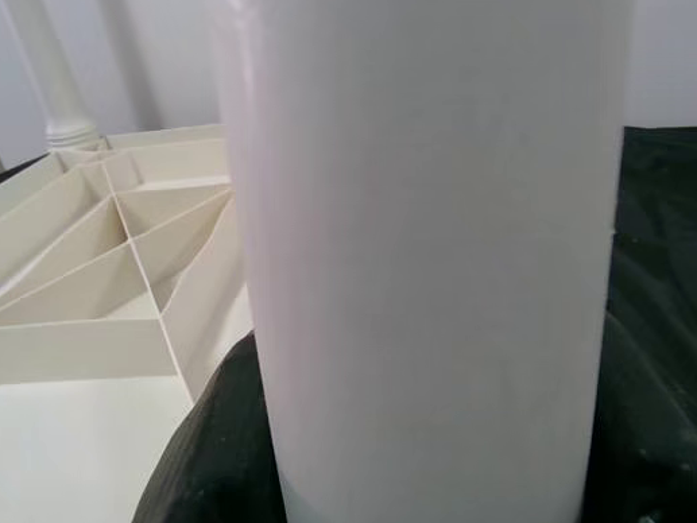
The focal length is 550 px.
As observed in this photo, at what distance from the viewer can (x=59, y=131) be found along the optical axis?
0.54 metres

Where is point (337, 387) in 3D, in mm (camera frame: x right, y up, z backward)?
(-1, -12, -53)

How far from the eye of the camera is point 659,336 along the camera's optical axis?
12.98 inches

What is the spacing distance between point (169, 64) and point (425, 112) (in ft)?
2.00

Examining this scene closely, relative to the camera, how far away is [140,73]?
0.60m

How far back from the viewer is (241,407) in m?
0.06

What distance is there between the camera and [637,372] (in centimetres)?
6.2

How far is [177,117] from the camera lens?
2.033ft

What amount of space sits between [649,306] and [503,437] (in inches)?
14.27

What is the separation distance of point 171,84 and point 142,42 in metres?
0.05

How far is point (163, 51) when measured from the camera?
58.6 centimetres

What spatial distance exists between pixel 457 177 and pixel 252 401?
3.6 cm

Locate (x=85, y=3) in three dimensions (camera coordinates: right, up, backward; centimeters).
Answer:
(-27.4, 27.0, -57.6)

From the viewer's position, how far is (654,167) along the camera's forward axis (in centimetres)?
49.2

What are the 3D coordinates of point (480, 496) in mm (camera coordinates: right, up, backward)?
(13, -23, -53)

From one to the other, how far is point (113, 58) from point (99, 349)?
430 millimetres

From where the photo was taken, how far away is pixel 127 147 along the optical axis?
54.6cm

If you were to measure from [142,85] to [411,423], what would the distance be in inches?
25.28
